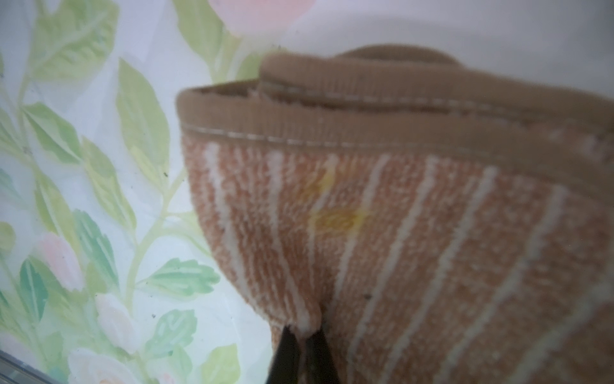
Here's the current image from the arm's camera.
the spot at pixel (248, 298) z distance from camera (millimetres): 84
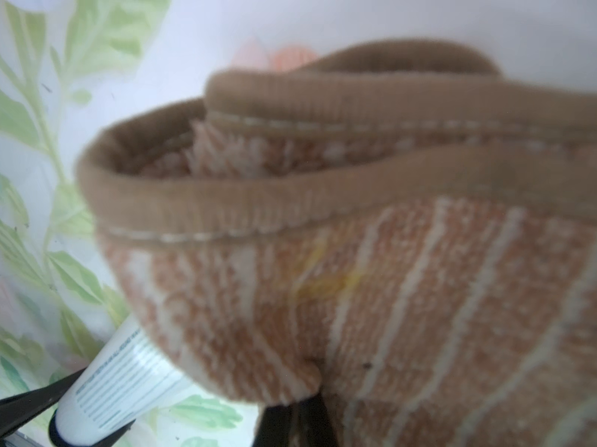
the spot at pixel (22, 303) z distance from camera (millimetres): 156
